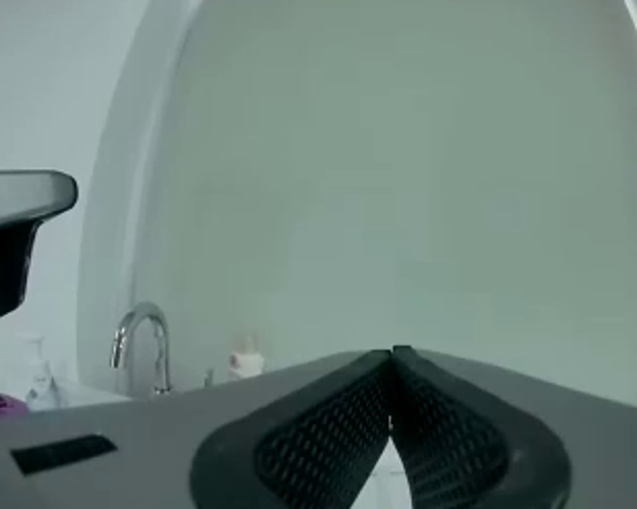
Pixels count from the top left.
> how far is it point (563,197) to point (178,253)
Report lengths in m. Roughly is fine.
0.92 m
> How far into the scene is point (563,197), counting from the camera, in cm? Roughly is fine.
59 cm
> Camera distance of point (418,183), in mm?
646 mm
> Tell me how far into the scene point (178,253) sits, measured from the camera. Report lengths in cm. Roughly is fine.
73 cm
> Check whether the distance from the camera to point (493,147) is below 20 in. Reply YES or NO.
NO
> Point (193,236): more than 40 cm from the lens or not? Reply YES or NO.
YES
